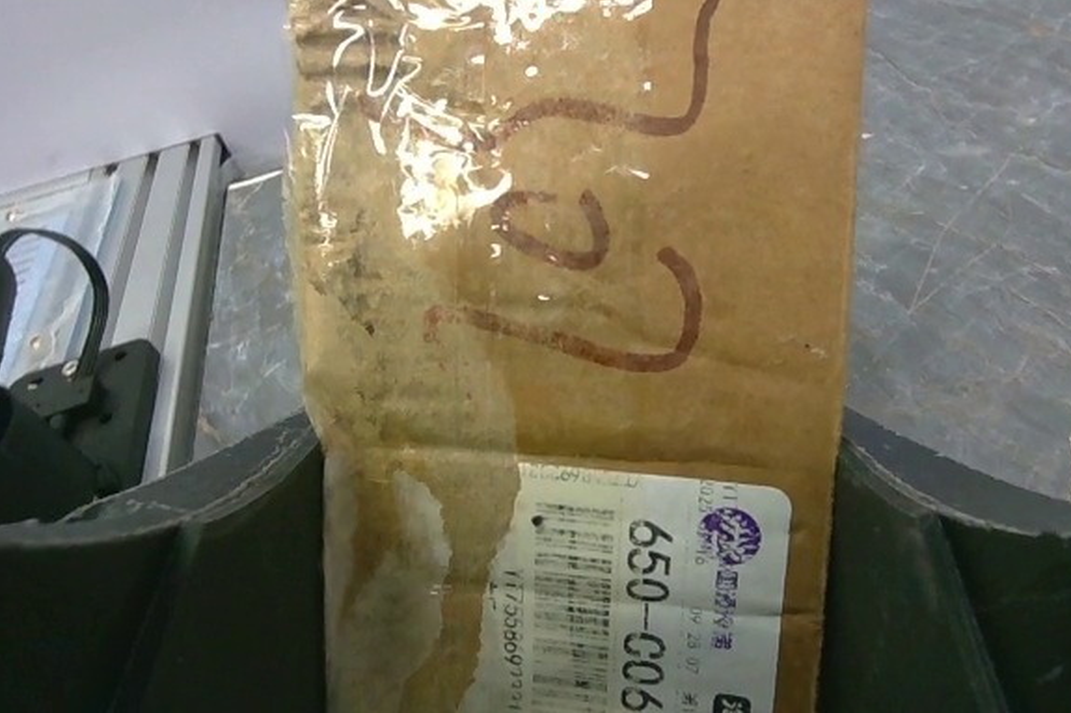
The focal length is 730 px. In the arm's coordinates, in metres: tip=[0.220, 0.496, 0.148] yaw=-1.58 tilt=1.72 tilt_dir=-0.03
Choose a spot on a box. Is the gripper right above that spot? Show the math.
Box: pixel (570, 200)
Going straight down, the gripper lands at: (576, 369)
Offset right in the image ≈ 0.007 m
Offset up in the image ≈ -0.026 m (measured parallel to the ground, though from here the point appears above the landing spot)
Image right, in the arm's axes = (cos(yaw), sin(yaw)) = (cos(-1.58), sin(-1.58)) = (-0.009, -1.000)
Image up, in the arm's axes = (-sin(yaw), cos(yaw)) = (1.000, -0.009)
Move = offset right × image right + offset up × image up = 0.007 × (-0.009, -1.000) + (-0.026) × (1.000, -0.009) = (-0.026, -0.007) m
Goal = tip + move = (0.220, 0.496) + (-0.026, -0.007) = (0.194, 0.489) m
Length of the move = √((-0.026)² + (-0.007)²) = 0.027 m
Lined up (within 0.02 m)? 0.027 ≥ 0.02, so no
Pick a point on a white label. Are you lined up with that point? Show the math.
White label: pixel (636, 591)
Going straight down, the gripper lands at: (576, 369)
Offset right in the image ≈ 0.010 m
Offset up in the image ≈ -0.055 m
Image right, in the arm's axes = (cos(yaw), sin(yaw)) = (cos(-1.58), sin(-1.58)) = (-0.009, -1.000)
Image up, in the arm's axes = (-sin(yaw), cos(yaw)) = (1.000, -0.009)
Move = offset right × image right + offset up × image up = 0.010 × (-0.009, -1.000) + (-0.055) × (1.000, -0.009) = (-0.055, -0.010) m
Goal = tip + move = (0.220, 0.496) + (-0.055, -0.010) = (0.165, 0.486) m
Length of the move = √((-0.055)² + (-0.010)²) = 0.056 m
Lined up (within 0.02 m)? 0.056 ≥ 0.02, so no
